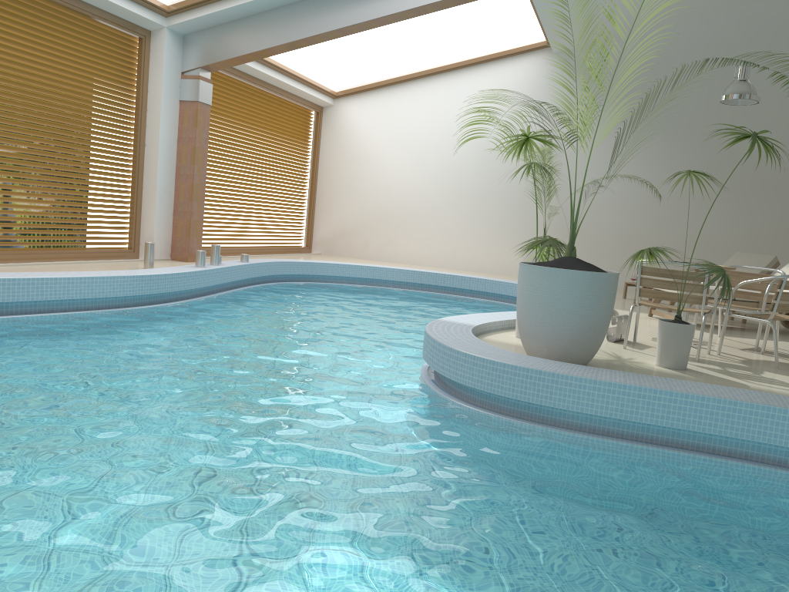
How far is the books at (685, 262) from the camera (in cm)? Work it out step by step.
Endpoints: (669, 263), (701, 260)
Actual size ≈ 28.7 cm
Size in the image = √((701 − 669)² + (263 − 260)²) = 32 px
Focal length ≈ 680 px
Depth = focal length × actual size ÷ size in the image = 680 × 28.7 ÷ 32 = 609.9 cm
